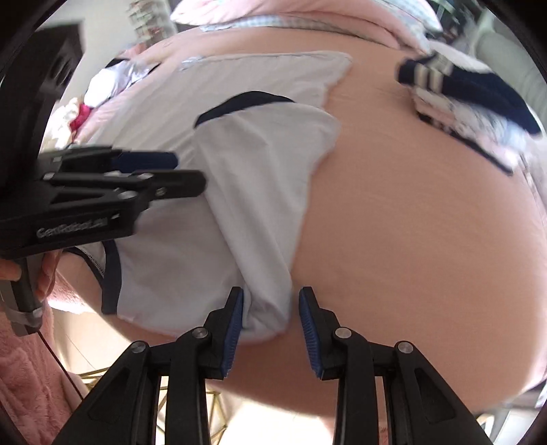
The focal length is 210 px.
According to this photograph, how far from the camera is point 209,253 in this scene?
0.142 meters

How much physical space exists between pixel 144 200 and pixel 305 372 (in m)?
0.135

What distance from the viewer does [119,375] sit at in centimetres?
4.7

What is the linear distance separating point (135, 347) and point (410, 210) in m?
0.194

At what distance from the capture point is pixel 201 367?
0.208 feet

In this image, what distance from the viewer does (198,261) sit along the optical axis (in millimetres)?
141

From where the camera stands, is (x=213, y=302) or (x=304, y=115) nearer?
(x=213, y=302)

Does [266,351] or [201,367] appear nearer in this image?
[201,367]

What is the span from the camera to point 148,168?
0.151 metres

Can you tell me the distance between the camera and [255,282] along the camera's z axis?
0.408 feet

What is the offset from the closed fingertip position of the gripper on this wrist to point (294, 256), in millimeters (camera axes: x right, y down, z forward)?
(13, -24, 5)

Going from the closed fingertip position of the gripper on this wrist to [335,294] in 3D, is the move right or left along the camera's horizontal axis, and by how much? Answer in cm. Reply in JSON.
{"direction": "right", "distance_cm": 3.7}

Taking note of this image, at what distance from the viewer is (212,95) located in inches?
9.00

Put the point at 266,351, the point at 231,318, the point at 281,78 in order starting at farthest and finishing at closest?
the point at 281,78, the point at 266,351, the point at 231,318

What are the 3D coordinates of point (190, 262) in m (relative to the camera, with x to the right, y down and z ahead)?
(-0.059, 0.017, 0.141)

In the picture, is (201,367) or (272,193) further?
(272,193)

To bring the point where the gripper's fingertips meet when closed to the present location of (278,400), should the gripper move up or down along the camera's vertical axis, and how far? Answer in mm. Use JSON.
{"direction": "down", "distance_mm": 63}

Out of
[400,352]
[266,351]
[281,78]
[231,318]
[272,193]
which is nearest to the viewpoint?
[400,352]

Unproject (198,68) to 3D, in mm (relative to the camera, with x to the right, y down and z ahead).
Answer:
(-149, -338, 300)

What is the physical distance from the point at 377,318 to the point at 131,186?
162 mm

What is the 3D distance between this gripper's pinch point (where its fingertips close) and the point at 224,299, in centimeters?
3.3

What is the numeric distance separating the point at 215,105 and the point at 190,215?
0.158 m

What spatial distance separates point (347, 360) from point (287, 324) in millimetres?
60

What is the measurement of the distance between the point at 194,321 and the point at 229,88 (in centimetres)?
28.2

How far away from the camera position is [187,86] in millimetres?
259

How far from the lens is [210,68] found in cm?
28.8

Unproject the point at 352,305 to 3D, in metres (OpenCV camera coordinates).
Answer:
(0.049, 0.041, 0.118)
